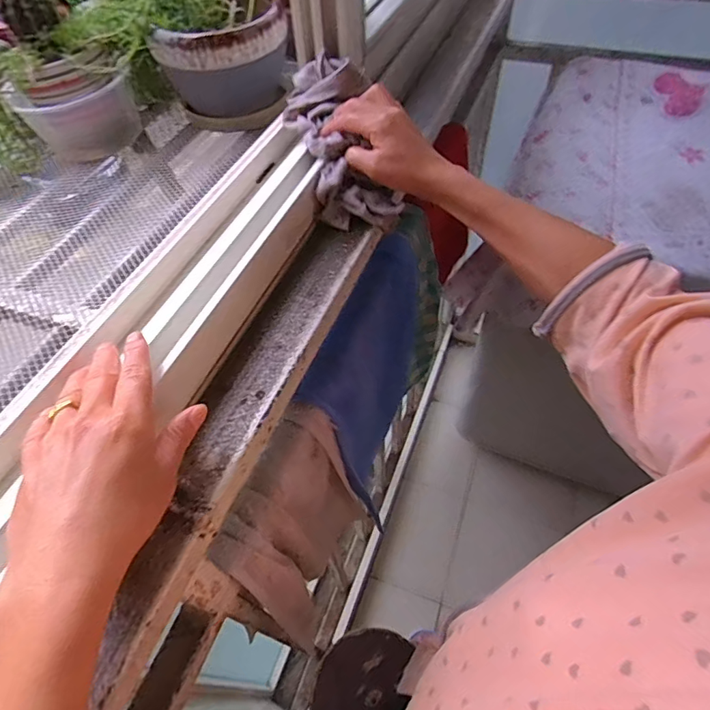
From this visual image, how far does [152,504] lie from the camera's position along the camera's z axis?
242mm

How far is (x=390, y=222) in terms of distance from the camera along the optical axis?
1.475 feet

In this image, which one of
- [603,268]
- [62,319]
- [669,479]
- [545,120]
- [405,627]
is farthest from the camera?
[405,627]

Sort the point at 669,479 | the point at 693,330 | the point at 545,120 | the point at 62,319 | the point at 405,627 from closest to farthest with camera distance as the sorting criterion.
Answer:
1. the point at 669,479
2. the point at 693,330
3. the point at 62,319
4. the point at 545,120
5. the point at 405,627

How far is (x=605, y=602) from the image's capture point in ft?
0.798

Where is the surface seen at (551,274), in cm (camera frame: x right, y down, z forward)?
(16.5, -6.8, 39.3)

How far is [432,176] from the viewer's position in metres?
0.406

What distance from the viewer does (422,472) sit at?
142.9 cm

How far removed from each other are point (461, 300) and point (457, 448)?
0.585 metres

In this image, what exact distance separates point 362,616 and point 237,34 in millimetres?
1290

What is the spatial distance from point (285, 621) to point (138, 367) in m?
0.359

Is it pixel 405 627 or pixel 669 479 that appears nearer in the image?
pixel 669 479

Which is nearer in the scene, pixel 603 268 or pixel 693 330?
pixel 693 330

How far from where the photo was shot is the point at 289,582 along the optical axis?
45.3 centimetres

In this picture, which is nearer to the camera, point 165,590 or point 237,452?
point 165,590

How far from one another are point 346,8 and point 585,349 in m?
0.381

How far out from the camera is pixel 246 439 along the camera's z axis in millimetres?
322

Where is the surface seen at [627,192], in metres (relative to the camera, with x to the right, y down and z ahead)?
(0.451, -0.270, 0.776)

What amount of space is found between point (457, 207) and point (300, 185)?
14.4 centimetres

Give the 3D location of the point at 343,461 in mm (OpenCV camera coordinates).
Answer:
(-13, 125, 549)

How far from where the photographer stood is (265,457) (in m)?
0.445

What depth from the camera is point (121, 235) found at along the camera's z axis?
1.688ft

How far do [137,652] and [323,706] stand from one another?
74.0cm
